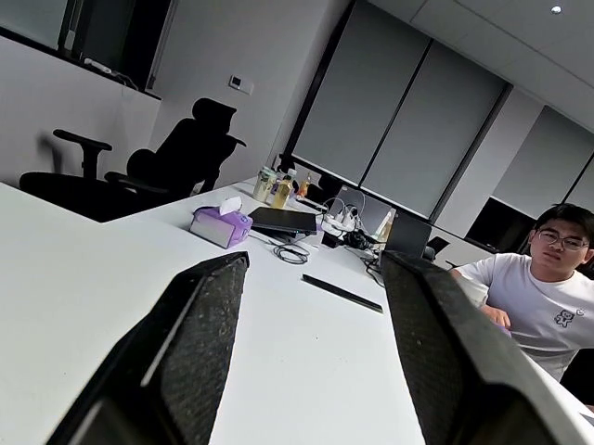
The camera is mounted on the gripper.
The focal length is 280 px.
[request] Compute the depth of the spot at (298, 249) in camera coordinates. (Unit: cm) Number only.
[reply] 82.0
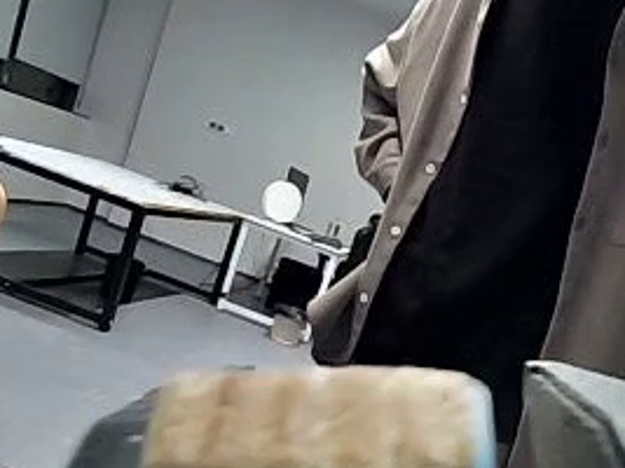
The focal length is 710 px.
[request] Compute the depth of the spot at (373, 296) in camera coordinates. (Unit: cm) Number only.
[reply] 100.1
